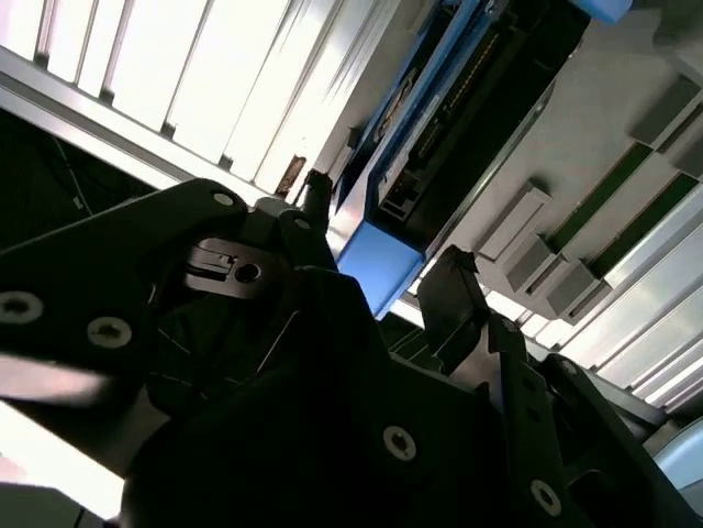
So how far away from us is the point at 190,48 in this picture in meters? Format: JSON
Answer:
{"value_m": 0.247}
what is distance of the disk located at 439,143 to the camera
(in meters) Format: JSON
Answer:
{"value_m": 0.113}
Camera-to-point at 171,141 range in meters? Format: JSON
Answer:
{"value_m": 0.274}
Using depth, how far is the disk located at 439,143 from the point at 171,141 in meters? Format: JSON
Answer:
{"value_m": 0.216}
The point at 575,182 — depth in meters? Format: JSON
Answer:
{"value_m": 0.263}
